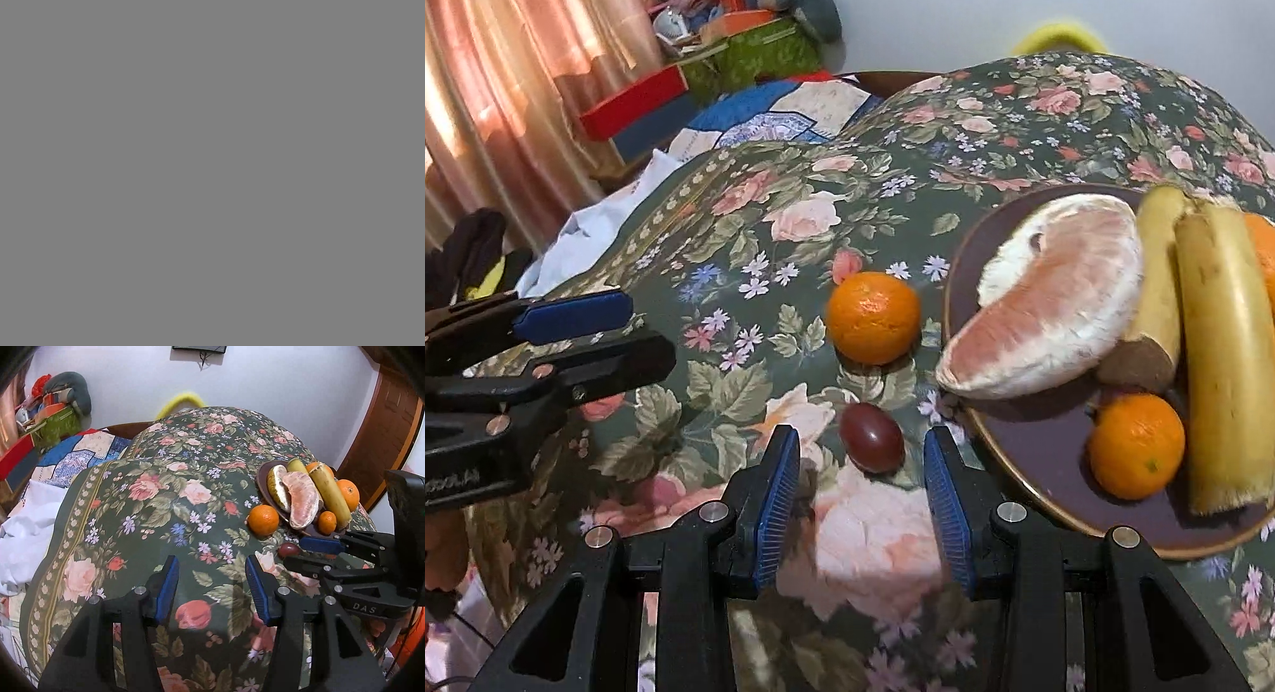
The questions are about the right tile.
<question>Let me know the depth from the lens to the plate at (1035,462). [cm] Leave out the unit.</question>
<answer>11.3</answer>
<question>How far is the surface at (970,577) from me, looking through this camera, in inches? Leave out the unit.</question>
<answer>2.6</answer>
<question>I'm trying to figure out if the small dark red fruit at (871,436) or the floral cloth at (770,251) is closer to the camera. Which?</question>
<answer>small dark red fruit</answer>
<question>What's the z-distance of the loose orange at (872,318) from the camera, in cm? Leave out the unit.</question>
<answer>14.2</answer>
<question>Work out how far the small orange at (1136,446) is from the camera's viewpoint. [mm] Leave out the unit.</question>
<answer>90</answer>
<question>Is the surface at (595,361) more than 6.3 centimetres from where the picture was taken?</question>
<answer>Yes.</answer>
